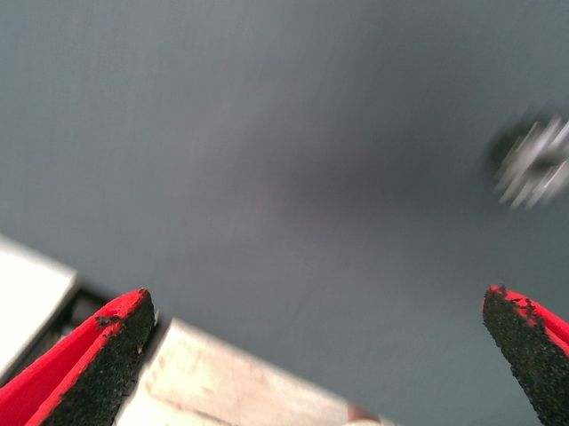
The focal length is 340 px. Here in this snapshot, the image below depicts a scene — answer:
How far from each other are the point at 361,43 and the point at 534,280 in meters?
0.21

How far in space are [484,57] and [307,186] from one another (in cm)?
11.8

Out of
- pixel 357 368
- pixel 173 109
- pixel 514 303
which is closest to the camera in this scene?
pixel 514 303

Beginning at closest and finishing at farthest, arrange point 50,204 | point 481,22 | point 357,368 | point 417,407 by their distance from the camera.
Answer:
1. point 481,22
2. point 50,204
3. point 357,368
4. point 417,407

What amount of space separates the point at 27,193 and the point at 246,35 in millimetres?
212

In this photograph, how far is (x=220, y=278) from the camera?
280 millimetres

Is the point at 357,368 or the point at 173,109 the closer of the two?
the point at 173,109

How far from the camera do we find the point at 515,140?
0.19 metres

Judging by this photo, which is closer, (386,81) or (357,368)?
(386,81)

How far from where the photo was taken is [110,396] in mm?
73

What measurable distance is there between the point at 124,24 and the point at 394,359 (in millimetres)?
327

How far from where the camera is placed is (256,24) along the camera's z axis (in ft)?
0.56

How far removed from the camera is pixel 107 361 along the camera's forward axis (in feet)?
0.24

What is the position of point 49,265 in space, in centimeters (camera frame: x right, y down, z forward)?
(-21.5, 5.2, 30.2)

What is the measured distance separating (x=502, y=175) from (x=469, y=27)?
0.09 m

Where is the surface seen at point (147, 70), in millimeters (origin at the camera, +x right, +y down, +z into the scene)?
(-81, -78, 191)

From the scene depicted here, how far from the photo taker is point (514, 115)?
0.595 ft

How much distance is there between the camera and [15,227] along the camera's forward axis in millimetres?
280

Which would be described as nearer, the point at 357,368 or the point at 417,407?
the point at 357,368

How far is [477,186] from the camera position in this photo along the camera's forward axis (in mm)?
206

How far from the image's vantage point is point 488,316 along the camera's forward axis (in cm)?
9.5

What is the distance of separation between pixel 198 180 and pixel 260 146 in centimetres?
5.1

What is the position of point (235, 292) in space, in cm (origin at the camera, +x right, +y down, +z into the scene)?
(-4.6, 7.1, 28.6)
